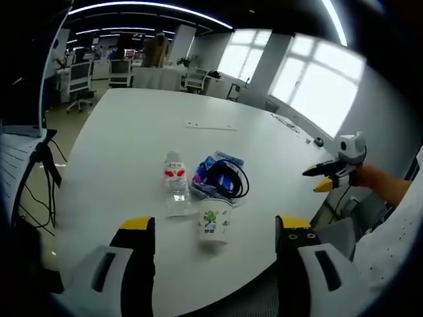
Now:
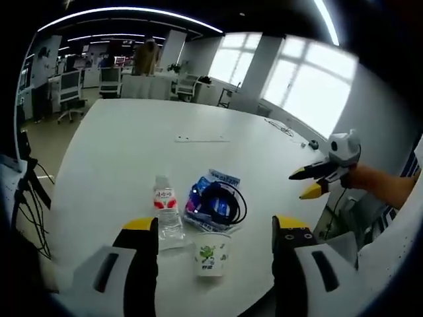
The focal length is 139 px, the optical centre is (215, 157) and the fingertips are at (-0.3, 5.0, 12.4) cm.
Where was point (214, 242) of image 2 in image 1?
[217, 208]
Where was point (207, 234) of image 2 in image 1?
[211, 200]
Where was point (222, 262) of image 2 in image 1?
[224, 227]
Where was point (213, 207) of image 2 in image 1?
[218, 181]
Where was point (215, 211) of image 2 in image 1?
[220, 184]
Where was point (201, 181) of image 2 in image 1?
[208, 159]
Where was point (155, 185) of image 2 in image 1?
[166, 159]
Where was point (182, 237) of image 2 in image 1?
[188, 204]
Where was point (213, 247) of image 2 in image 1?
[216, 212]
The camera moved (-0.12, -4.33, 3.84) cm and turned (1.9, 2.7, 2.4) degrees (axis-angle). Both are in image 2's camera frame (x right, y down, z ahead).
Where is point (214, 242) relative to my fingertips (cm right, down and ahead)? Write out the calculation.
Match in image 1: (217, 208)
Lens distortion: too large to triangulate
Depth by eye ≈ 20.6 cm
Right of the camera ≈ -0.1 cm
Down from the camera ≈ 14.6 cm
From the fingertips = (right, down, depth) − fingertips = (-0.1, 14.6, 20.6) − (-0.3, 5.0, 12.4) = (0.2, 9.6, 8.2) cm
Between the fingers? no
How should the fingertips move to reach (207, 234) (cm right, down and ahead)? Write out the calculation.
Match in image 1: (211, 200)
Lens distortion: too large to triangulate
Depth by eye ≈ 21.7 cm
Right of the camera ≈ -1.4 cm
Down from the camera ≈ 13.5 cm
From the fingertips = (right, down, depth) − fingertips = (-1.4, 13.5, 21.7) − (-0.3, 5.0, 12.4) = (-1.1, 8.5, 9.3) cm
Between the fingers? no
